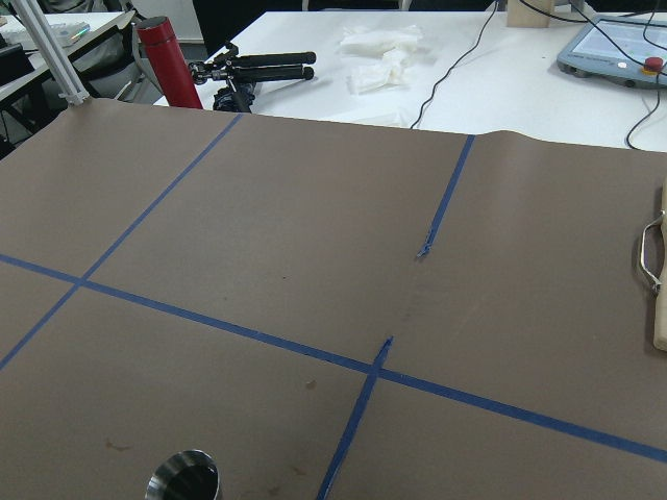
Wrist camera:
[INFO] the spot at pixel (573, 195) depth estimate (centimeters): 57.9
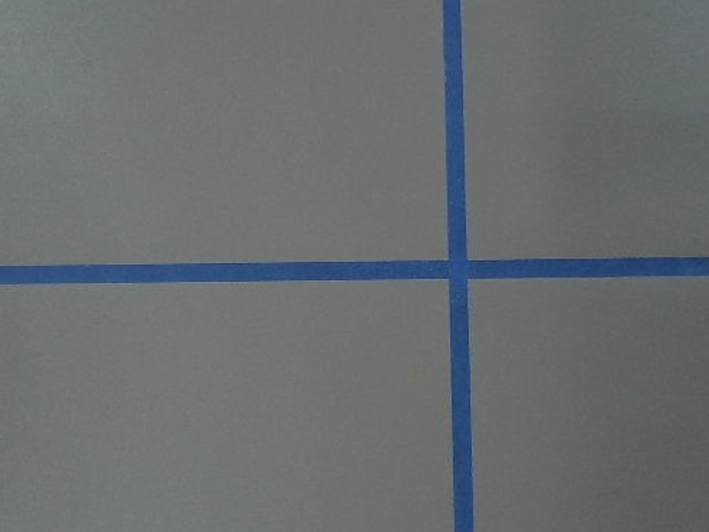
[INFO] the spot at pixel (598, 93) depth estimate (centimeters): 35.9
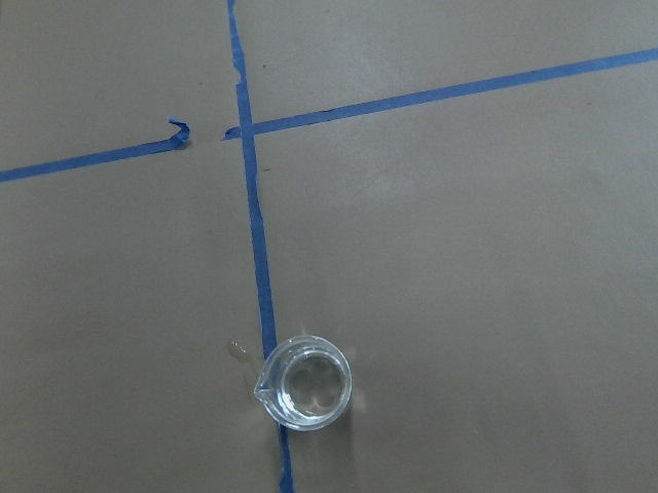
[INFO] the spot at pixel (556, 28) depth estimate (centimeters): 38.4
